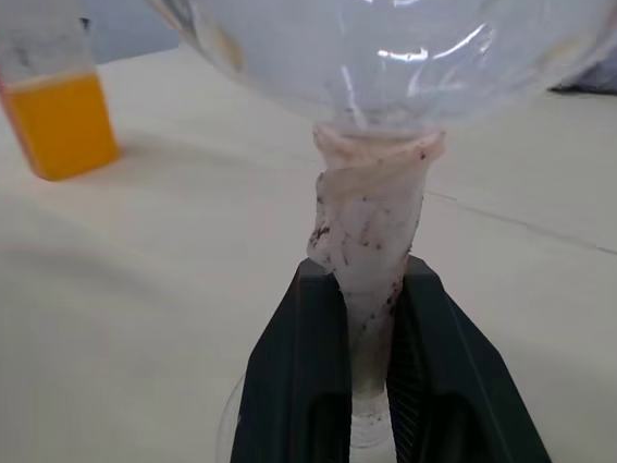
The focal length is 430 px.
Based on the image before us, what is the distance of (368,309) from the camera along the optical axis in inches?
2.89

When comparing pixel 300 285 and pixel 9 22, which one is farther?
pixel 9 22

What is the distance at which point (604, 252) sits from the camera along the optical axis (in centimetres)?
19.8

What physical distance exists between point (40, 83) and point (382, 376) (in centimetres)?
29.5

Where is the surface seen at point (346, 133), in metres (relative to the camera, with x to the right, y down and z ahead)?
(0.006, -0.016, 0.070)

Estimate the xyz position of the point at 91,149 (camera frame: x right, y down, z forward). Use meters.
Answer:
(-0.158, -0.060, 0.312)

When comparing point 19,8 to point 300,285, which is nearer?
point 300,285

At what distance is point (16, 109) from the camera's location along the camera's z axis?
269 millimetres

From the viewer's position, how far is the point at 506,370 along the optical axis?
0.064 meters

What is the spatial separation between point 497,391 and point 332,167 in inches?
1.65

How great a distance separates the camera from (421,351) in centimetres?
6.3

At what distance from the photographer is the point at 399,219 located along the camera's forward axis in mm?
69

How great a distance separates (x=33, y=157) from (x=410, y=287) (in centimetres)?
30.7

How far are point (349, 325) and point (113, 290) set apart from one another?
150mm

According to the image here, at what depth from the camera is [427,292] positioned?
72mm

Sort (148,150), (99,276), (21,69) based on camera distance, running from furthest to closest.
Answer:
(148,150) → (21,69) → (99,276)

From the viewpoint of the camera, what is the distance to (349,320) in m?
0.074

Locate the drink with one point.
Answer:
(61, 123)
